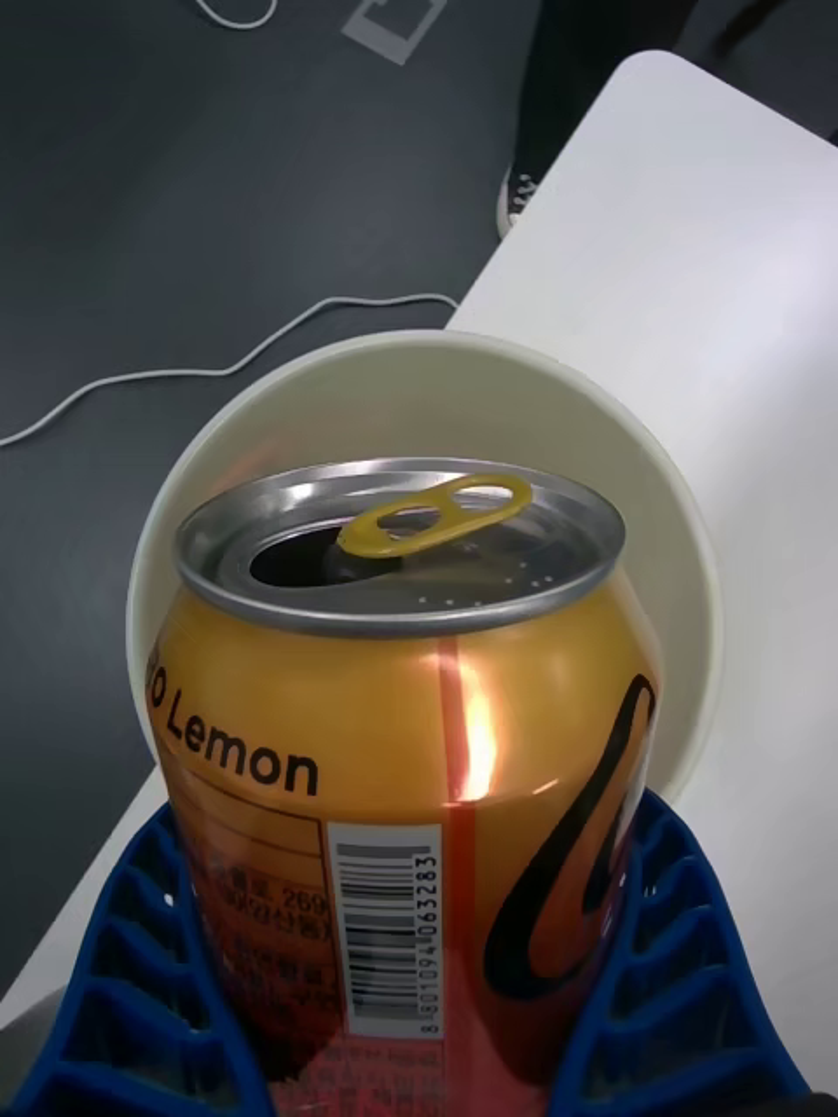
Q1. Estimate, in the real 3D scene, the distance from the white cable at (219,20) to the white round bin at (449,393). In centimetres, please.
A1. Approx. 166.6 cm.

